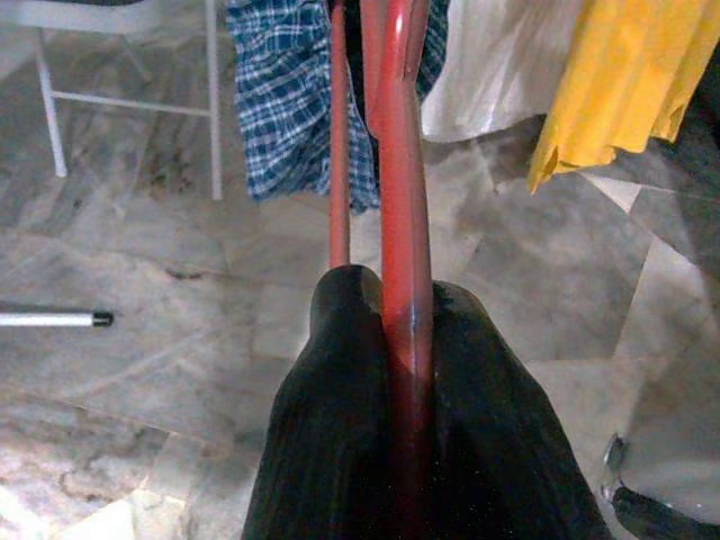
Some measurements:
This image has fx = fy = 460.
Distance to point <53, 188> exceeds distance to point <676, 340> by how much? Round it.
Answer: 8 inches
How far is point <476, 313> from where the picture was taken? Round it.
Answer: 3 inches
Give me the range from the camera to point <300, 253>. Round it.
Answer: 38 inches
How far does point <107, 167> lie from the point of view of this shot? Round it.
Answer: 44 inches
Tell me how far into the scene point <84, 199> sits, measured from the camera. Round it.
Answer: 42 inches
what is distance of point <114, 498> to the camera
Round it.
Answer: 28 inches
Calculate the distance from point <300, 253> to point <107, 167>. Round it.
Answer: 23 inches
